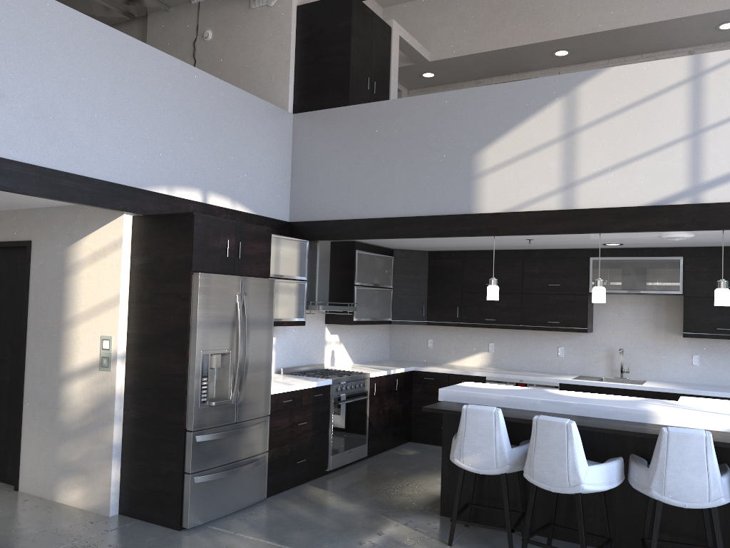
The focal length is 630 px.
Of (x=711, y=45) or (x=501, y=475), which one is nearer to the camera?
(x=501, y=475)

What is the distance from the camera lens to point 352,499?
5.14m

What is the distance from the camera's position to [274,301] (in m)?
5.62

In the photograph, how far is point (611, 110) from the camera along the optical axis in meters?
4.90

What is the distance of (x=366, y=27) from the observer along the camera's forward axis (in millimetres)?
6430

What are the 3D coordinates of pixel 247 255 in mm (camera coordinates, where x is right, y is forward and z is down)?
(-906, 4881, -216)

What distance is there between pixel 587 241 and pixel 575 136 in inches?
59.1

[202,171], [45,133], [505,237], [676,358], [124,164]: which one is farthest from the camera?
[676,358]

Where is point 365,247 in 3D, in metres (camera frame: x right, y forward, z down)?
(0.00, 7.05, -0.40)

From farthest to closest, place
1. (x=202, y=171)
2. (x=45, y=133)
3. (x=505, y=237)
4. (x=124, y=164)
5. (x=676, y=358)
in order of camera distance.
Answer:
1. (x=676, y=358)
2. (x=505, y=237)
3. (x=202, y=171)
4. (x=124, y=164)
5. (x=45, y=133)

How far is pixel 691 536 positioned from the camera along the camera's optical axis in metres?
3.99

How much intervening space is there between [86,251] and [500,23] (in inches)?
208

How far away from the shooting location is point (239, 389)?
4.71m

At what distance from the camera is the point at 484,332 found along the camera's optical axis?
25.3 ft

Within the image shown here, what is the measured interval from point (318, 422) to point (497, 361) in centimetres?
281

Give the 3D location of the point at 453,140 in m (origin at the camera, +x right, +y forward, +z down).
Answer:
(0.77, 5.54, -1.25)

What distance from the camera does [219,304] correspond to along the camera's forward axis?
14.8 ft

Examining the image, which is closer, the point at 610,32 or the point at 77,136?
the point at 77,136

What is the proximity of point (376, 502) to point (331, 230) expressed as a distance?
2.52 meters

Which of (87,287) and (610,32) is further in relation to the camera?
(610,32)

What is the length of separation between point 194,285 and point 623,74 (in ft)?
11.8

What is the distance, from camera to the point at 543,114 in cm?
516

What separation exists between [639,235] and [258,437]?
3.73m
